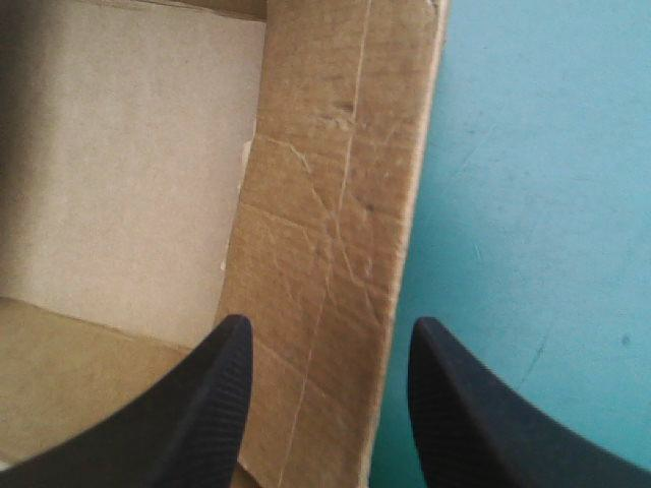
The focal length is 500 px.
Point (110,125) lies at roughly 0.270 m from the camera.
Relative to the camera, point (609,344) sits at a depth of 0.236 m.
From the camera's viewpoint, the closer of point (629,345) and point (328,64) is point (328,64).
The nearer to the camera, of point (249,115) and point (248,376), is point (248,376).
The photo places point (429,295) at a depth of 0.249 m.
